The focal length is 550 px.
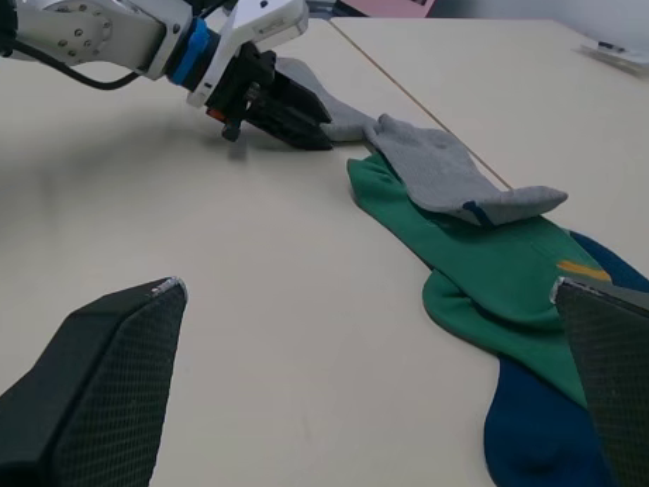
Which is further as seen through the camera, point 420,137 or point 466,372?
point 420,137

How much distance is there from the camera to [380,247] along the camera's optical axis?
0.362 m

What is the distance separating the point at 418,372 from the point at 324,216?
141 mm

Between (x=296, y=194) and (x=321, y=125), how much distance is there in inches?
3.70

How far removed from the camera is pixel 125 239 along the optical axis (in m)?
0.334

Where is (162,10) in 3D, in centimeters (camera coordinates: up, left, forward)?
(16.5, 11.5, 38.8)

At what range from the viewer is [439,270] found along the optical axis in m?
0.341

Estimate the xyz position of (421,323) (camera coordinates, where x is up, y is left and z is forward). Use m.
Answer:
(-0.045, -0.054, 0.309)

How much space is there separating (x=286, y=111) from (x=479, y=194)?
6.46 inches

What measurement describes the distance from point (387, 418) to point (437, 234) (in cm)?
15.1

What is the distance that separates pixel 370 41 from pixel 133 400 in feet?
2.304

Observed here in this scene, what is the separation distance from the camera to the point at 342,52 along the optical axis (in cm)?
66.2

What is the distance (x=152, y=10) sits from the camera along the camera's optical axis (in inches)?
15.04

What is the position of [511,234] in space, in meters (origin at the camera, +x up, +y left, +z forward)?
(0.006, -0.119, 0.349)

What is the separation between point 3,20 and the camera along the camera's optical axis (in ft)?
1.059

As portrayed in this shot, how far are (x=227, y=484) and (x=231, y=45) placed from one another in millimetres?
300

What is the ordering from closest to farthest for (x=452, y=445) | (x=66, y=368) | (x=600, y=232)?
1. (x=66, y=368)
2. (x=452, y=445)
3. (x=600, y=232)

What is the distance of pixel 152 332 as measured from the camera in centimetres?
8.4

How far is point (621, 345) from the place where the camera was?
0.082 metres

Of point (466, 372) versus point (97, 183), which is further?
point (97, 183)

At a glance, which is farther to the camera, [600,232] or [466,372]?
[600,232]

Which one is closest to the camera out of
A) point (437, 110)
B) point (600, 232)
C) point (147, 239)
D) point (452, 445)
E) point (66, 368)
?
point (66, 368)

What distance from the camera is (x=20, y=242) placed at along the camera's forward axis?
32.1 centimetres
